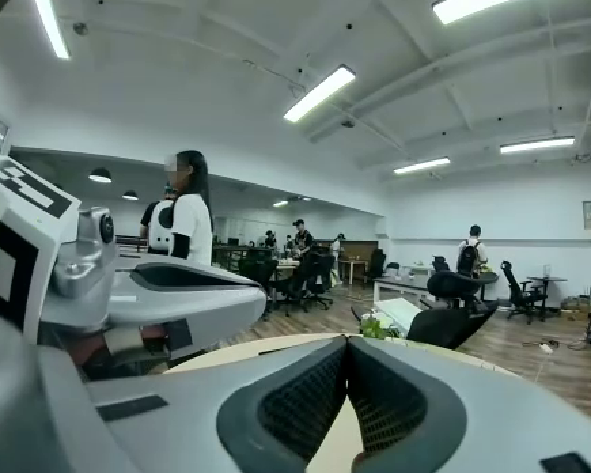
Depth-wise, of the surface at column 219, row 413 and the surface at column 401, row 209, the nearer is the surface at column 219, row 413.
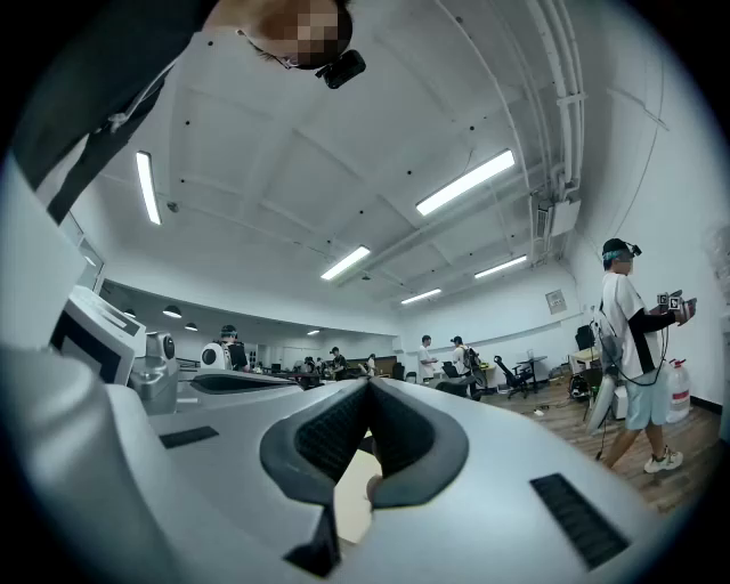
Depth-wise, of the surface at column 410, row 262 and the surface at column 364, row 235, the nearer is the surface at column 364, row 235.
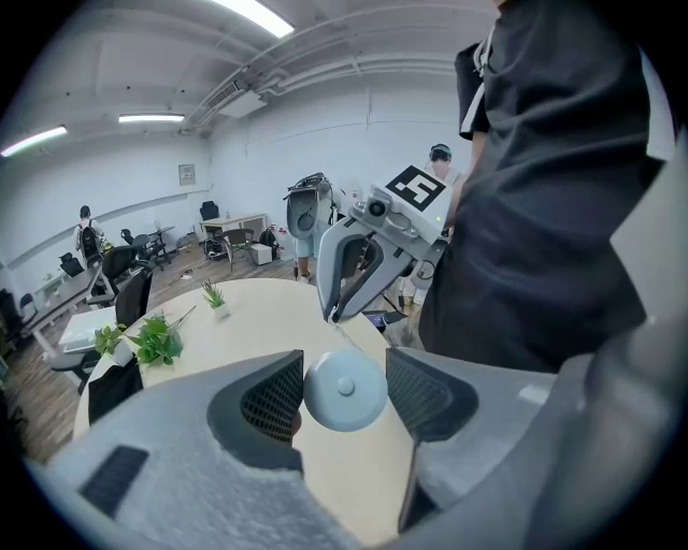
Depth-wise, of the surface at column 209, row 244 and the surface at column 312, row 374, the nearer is the surface at column 312, row 374.
